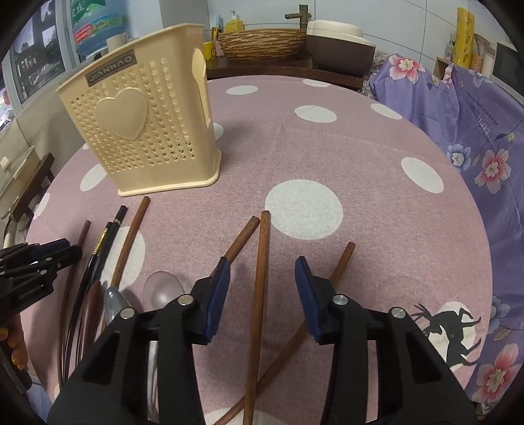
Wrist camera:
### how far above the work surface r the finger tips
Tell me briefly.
The tips are 1.6 cm up.

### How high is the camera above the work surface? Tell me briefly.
It's 14.0 cm up.

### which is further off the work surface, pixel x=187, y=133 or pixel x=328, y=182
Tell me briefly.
It's pixel x=187, y=133.

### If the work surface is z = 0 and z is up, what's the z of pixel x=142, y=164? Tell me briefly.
It's 3.8 cm up.

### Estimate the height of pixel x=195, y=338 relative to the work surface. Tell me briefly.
It's 6.2 cm up.

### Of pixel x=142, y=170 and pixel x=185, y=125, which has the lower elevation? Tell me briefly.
It's pixel x=142, y=170.

